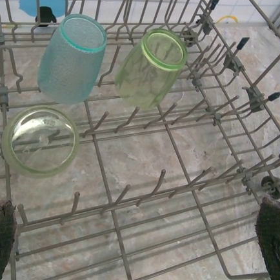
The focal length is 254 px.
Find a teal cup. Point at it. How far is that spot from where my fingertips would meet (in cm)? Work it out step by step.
Where the fingertips would meet: pixel (136, 213), depth ≈ 9.6 cm
Teal cup: pixel (71, 57), depth ≈ 28.1 cm
Forward = object depth − fingertip depth = 28.1 − 9.6 = 18.5 cm
Right of the fingertips ≈ -7.1 cm
Down from the fingertips ≈ -10.9 cm
Distance = √(forward² + right² + down²) = √(18.5² + (-7.1)² + (-10.9)²) = 22.6 cm
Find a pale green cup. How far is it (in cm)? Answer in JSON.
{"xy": [151, 67], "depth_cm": 31.0}
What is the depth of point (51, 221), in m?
0.279
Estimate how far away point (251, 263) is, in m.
0.327
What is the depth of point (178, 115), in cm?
43.8
